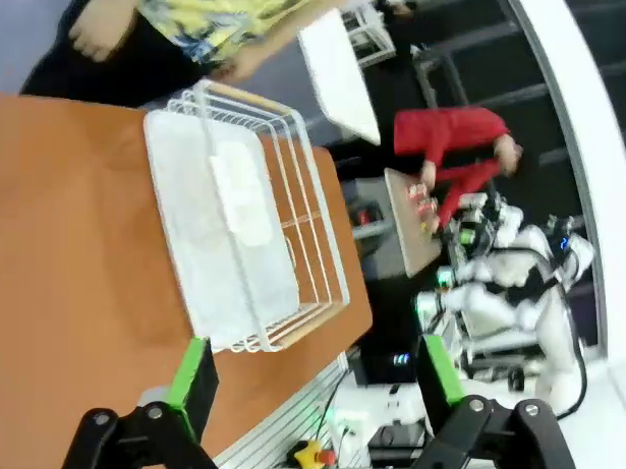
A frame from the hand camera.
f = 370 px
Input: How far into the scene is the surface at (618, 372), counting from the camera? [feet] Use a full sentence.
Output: The depth of the surface at (618, 372) is 10.3 ft.
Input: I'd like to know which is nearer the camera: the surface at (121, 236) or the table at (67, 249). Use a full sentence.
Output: Measured from the camera, the closer of the surface at (121, 236) and the table at (67, 249) is the table at (67, 249).
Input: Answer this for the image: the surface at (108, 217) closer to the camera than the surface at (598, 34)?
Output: Yep
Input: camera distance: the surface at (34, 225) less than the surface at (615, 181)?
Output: Yep
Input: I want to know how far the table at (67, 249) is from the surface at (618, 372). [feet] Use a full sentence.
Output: Taking depth into account, the table at (67, 249) and the surface at (618, 372) are 16.9 ft apart.
